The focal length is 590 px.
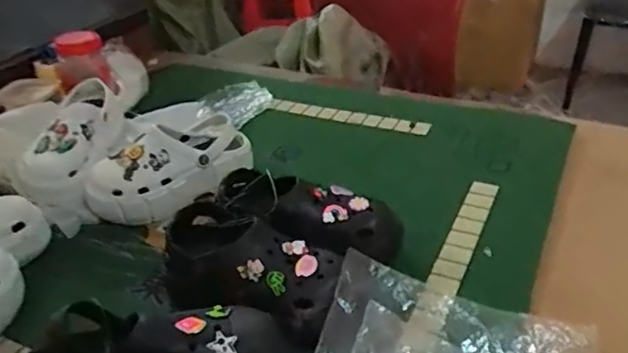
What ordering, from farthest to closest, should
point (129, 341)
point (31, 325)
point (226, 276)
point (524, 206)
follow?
point (524, 206) → point (31, 325) → point (226, 276) → point (129, 341)

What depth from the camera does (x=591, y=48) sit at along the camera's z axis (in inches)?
87.00

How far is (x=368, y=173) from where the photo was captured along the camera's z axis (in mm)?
1000

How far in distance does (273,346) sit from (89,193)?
39.7 cm

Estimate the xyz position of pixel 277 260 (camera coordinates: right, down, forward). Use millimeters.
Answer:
(-39, 92, 641)

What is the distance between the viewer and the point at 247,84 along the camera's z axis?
3.683 ft

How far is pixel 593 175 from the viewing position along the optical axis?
35.47 inches

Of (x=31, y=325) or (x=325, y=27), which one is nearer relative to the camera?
(x=31, y=325)

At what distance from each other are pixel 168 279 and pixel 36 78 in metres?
0.630

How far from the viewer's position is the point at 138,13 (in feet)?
4.204

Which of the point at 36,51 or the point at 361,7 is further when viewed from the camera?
the point at 361,7

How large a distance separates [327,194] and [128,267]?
10.58 inches

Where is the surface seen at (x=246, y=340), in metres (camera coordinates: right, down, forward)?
(-0.064, 0.154, 0.553)

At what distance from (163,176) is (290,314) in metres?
0.310

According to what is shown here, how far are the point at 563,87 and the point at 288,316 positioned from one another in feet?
6.640

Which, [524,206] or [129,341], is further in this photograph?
[524,206]

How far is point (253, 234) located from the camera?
0.648 metres

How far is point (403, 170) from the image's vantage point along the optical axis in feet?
3.273

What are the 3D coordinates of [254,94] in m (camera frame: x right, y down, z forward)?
(-0.113, -0.155, 1.117)

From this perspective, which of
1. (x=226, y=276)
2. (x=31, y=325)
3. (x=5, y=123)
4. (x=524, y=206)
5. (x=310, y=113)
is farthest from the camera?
(x=310, y=113)

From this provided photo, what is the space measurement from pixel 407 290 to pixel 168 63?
0.867m

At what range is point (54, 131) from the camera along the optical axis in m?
0.853

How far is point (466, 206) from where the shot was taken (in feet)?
2.702
